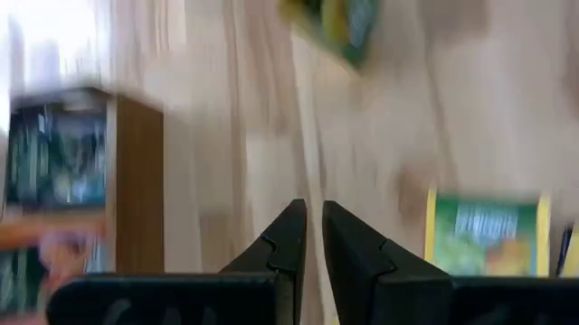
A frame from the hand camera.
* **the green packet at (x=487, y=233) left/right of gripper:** Right.
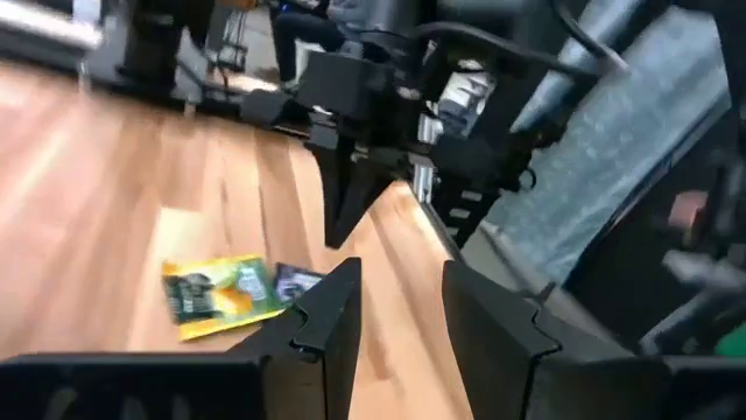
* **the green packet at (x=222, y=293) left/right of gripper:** Left.
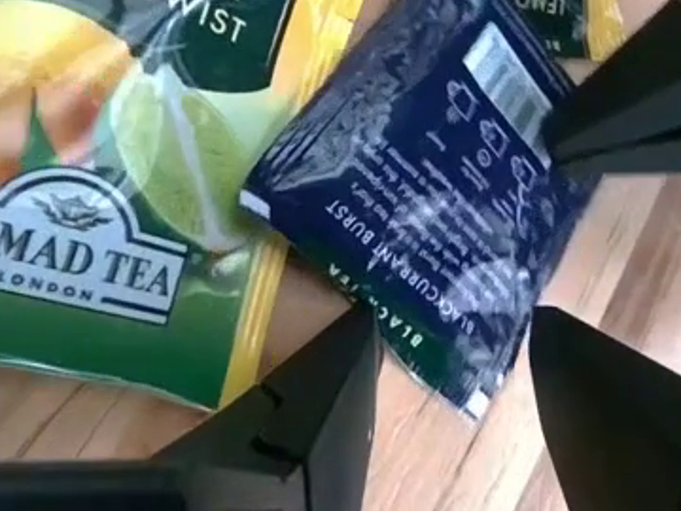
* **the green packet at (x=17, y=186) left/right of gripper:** Left.
